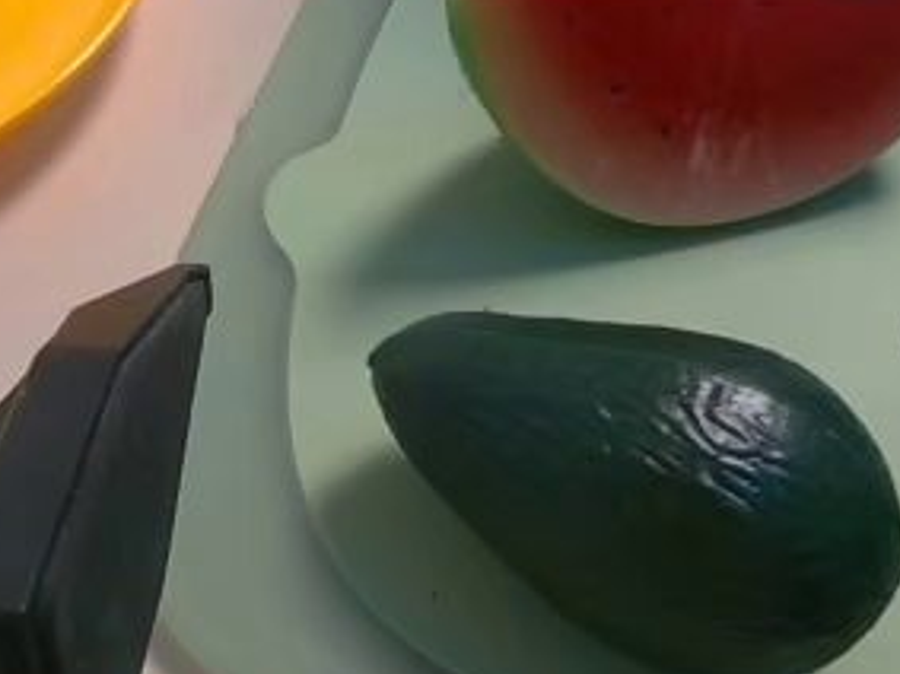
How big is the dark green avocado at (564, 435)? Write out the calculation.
True size ≈ 9.3 cm
Opposite edges: (382, 344), (888, 597)
Size in pixels = sqrt((888 - 382)^2 + (597 - 344)^2) = 566 px
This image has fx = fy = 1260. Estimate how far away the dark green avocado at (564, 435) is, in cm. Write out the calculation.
Depth = focal length * true size / size in pixels = 1260 * 9.3 / 566 = 20.7 cm
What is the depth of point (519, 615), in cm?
23.2
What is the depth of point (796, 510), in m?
0.192
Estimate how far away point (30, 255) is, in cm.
27.9
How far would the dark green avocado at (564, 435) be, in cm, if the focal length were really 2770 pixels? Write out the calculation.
Depth = focal length * true size / size in pixels = 2770 * 9.3 / 566 = 45.5 cm
